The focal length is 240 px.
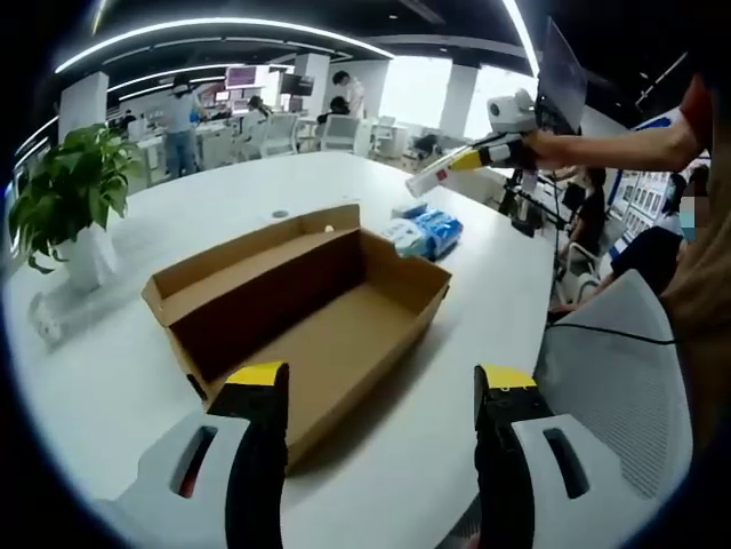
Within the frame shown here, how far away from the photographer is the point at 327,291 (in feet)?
1.136

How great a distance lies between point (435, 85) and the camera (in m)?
4.074

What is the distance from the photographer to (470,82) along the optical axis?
3673 mm

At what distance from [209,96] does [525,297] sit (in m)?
6.446

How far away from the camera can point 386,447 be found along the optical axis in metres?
0.193

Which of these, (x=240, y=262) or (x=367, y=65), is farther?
(x=367, y=65)

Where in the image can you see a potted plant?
(69, 195)

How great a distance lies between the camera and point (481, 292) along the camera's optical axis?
1.395 ft

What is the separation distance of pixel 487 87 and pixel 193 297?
551.8cm

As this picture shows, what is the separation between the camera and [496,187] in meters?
2.381

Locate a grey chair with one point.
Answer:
(617, 378)

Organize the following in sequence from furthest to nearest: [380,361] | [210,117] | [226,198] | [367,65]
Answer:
[367,65] > [210,117] > [226,198] > [380,361]

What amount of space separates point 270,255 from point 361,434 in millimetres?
288

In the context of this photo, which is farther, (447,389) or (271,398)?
(447,389)

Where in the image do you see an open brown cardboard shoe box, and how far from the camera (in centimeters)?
(308, 309), 32.2 centimeters

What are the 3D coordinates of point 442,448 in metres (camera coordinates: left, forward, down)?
(-0.071, 0.195, 0.193)

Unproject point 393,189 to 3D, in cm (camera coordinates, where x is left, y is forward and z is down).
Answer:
(-6.3, 81.6, -26.8)

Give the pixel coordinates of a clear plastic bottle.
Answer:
[425,182]

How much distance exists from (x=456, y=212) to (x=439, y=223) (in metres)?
0.290

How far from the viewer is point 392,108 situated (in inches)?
188.77

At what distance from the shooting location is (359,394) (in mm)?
198

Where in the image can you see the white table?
[230, 206]
